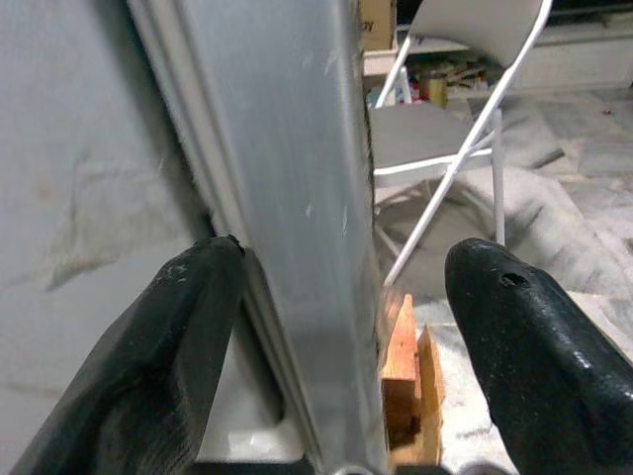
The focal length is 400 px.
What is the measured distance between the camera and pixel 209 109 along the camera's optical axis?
8.0 cm

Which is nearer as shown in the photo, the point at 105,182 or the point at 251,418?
the point at 105,182

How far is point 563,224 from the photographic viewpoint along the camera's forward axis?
106.2cm

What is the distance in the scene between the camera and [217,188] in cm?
9.4

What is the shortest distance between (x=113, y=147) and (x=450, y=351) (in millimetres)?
954

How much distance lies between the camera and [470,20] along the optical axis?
89.3 centimetres

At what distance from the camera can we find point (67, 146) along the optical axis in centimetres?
8.7

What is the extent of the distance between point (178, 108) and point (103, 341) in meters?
0.049

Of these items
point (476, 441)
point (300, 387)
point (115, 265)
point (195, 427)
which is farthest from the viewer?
point (476, 441)

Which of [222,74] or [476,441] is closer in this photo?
[222,74]

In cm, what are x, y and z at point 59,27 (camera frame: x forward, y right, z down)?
(7.6, -5.0, -4.1)

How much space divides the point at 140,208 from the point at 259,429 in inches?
4.30

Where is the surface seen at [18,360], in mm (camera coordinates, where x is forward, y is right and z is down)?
(120, -90, 37)

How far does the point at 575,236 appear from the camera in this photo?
3.400 feet

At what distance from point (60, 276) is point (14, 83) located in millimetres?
49

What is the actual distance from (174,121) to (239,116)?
0.015m

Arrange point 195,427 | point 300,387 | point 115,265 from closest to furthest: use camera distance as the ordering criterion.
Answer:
point 195,427 → point 115,265 → point 300,387

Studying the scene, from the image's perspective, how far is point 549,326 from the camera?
0.208ft

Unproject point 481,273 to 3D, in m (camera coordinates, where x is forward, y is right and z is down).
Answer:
(0.085, 0.034, 0.007)

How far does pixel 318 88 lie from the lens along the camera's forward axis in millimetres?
84

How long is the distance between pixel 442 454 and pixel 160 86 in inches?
35.23

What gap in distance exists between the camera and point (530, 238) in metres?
1.041

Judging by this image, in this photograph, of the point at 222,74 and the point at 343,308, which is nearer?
the point at 222,74
